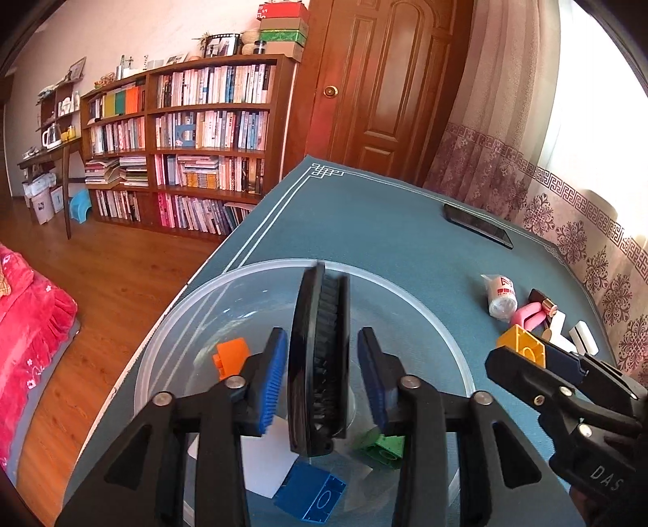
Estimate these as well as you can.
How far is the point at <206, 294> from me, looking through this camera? about 170 millimetres
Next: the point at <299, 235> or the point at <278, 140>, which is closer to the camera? the point at <299, 235>
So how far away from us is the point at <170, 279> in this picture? about 1129 millimetres
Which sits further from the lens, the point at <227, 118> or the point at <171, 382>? the point at <227, 118>
